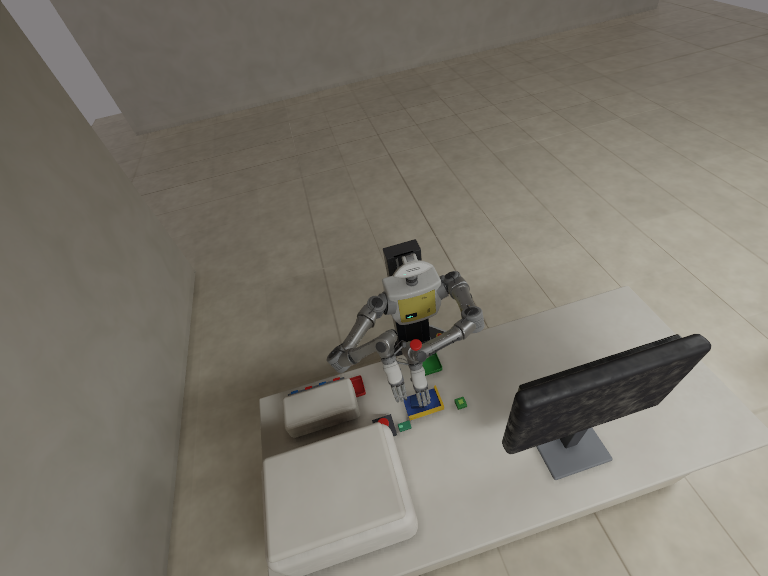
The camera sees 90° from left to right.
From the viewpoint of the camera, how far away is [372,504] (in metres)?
1.369

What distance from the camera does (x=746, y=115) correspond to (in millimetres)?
4663

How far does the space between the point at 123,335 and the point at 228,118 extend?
5282 mm

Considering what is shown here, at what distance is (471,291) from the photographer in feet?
11.193

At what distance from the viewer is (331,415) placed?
6.073ft

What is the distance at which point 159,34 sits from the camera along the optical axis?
5.735 metres

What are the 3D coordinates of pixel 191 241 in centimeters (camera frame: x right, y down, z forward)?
(-222.7, -53.8, 442.8)

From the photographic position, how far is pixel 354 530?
1325 mm

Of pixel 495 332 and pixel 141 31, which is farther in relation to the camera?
pixel 141 31

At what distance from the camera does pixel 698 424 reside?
1.727m

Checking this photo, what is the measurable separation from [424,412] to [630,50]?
7436mm

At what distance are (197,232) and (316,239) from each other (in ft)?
4.996

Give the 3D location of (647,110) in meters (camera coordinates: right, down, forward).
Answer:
(3.462, -2.332, 5.030)

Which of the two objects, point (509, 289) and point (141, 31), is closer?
point (509, 289)

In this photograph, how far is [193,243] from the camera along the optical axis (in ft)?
14.428

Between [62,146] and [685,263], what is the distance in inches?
189.73

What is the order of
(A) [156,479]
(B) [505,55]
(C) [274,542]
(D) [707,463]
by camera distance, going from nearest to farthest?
(C) [274,542] → (D) [707,463] → (A) [156,479] → (B) [505,55]

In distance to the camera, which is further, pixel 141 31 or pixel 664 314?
pixel 141 31

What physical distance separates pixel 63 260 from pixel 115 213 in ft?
2.638

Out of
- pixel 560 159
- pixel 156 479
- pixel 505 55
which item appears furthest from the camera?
pixel 505 55

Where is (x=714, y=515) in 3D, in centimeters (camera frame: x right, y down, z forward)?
(184.7, 127.1, 213.9)

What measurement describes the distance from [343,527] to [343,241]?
10.067ft

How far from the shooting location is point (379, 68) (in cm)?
687.8
